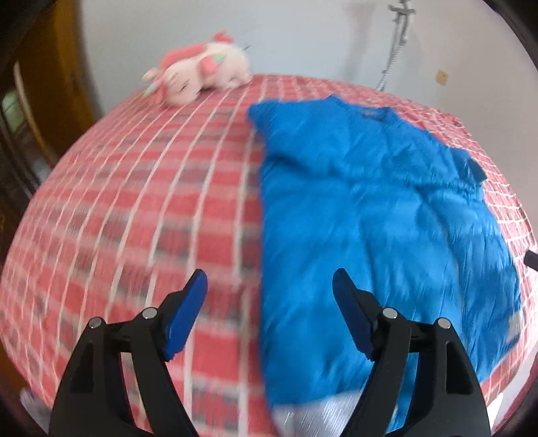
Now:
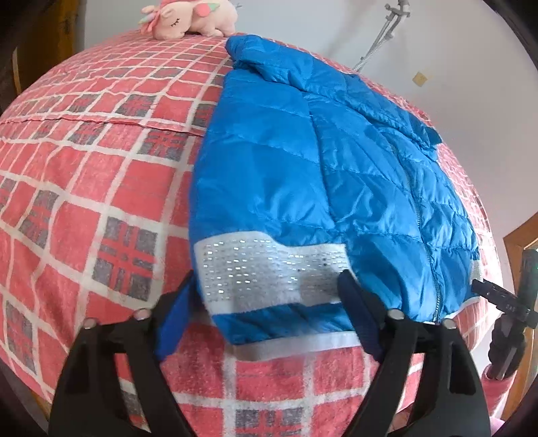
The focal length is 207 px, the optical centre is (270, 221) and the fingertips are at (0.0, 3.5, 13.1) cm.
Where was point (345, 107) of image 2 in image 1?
[393, 189]
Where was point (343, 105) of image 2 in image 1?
[390, 183]
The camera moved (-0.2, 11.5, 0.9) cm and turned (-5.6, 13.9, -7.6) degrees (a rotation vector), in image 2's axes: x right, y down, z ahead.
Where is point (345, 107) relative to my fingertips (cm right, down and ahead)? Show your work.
In image 1: (393, 189)
Lens distortion: too large to triangulate
Depth ≈ 25.4 cm
Right of the camera ≈ 10.8 cm
Down from the camera ≈ -16.5 cm
Offset = (right, down, depth) − fingertips = (10.8, -16.5, 25.4) − (0.0, 3.5, 13.1) = (10.8, -20.0, 12.3) cm
Would closing now pinch that exact spot? no
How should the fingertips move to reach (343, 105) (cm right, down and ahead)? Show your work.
In image 1: (390, 183)
Lens distortion: too large to triangulate
Depth ≈ 25.8 cm
Right of the camera ≈ 10.7 cm
Down from the camera ≈ -17.2 cm
Offset = (right, down, depth) − fingertips = (10.7, -17.2, 25.8) − (0.0, 3.5, 13.1) = (10.7, -20.7, 12.7) cm
Would closing now pinch that exact spot? no
